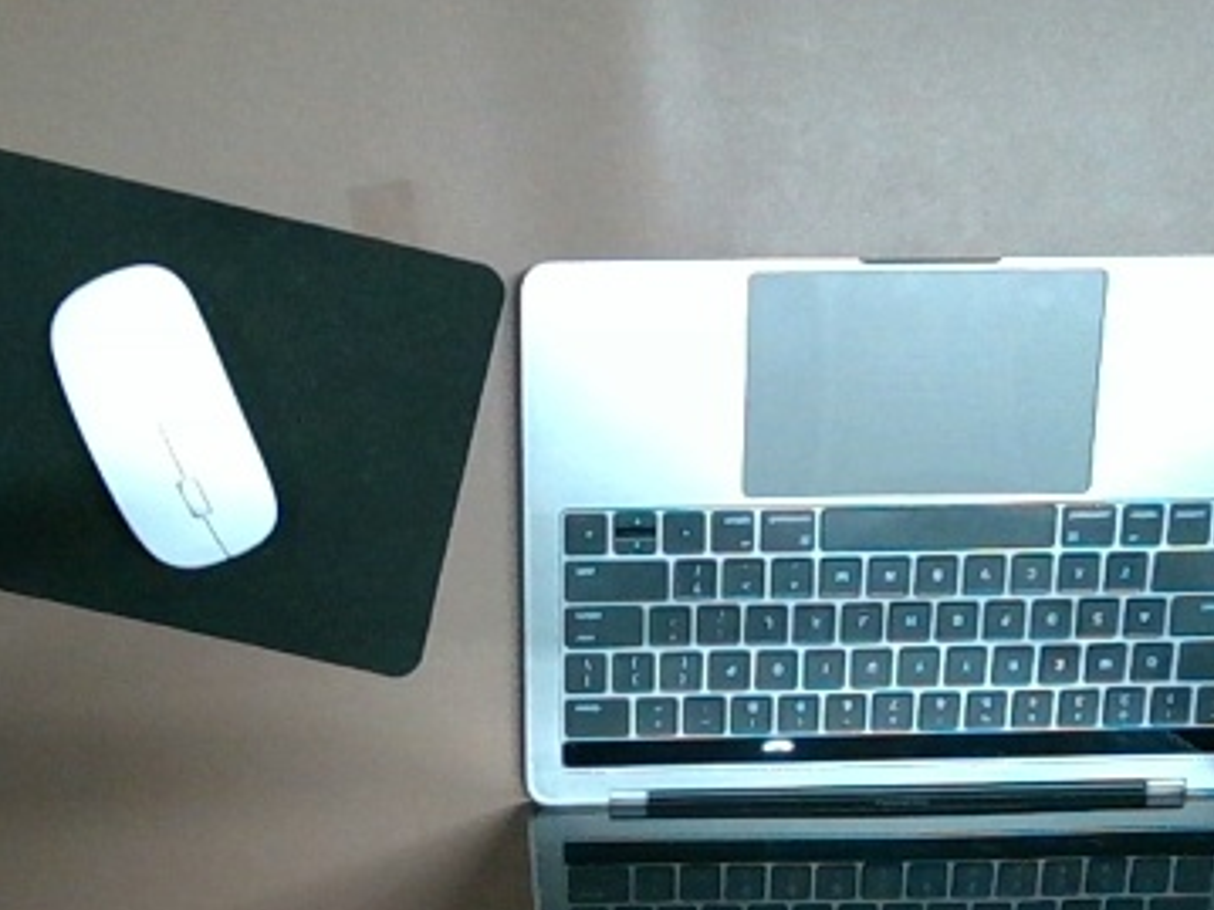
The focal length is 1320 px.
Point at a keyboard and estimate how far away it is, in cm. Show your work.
Position in the image: (843, 630)
Opposite edges: (911, 504), (915, 754)
Span in pixels = √((915 - 911)² + (754 - 504)²) = 250 px
True span ≈ 10.0 cm
Distance from the camera = focal length × true span / span in pixels = 1320 × 10.0 / 250 = 52.8 cm
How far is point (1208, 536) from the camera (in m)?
0.506
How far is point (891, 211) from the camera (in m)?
0.481
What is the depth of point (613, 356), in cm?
48.7
